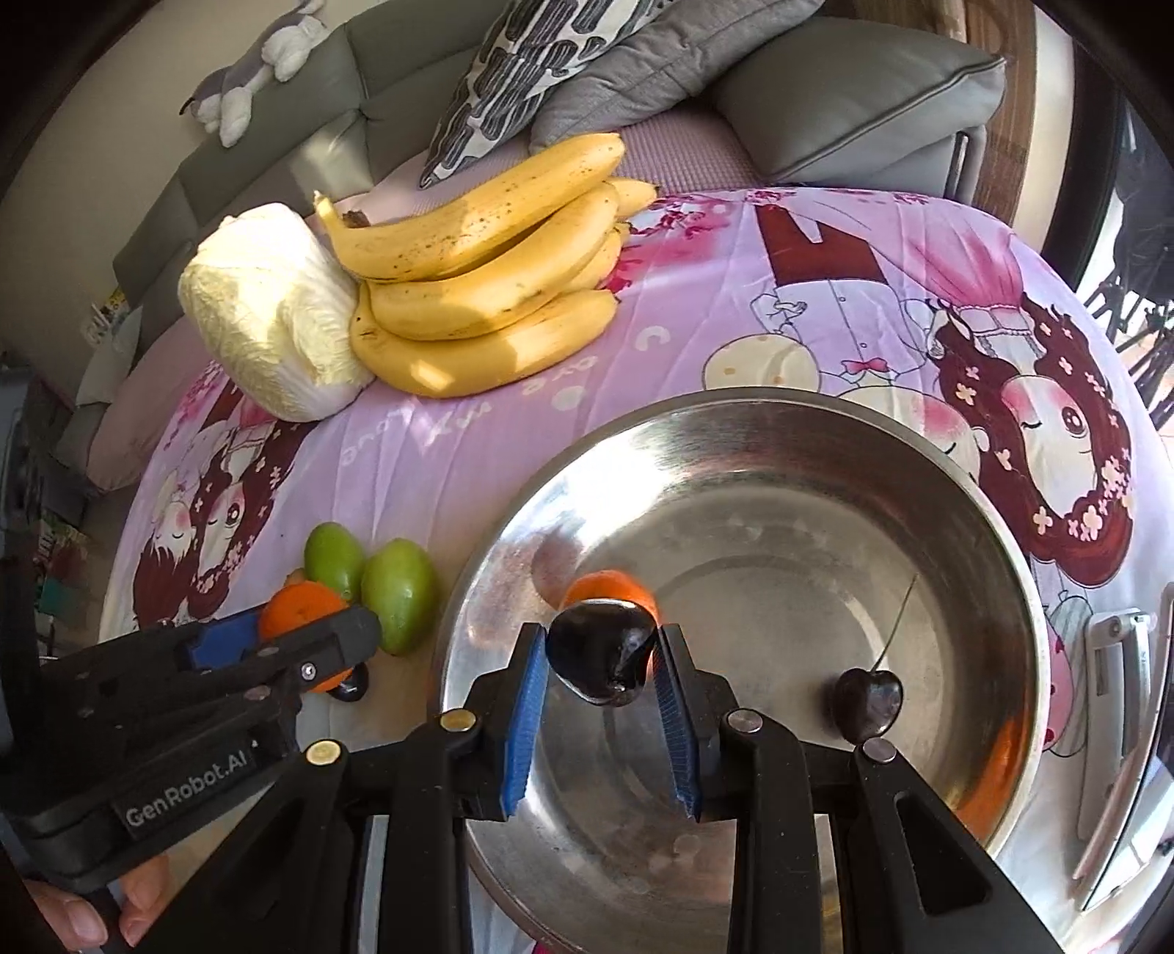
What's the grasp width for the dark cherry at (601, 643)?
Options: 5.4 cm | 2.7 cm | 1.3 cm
2.7 cm
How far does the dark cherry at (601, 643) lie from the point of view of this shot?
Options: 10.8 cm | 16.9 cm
10.8 cm
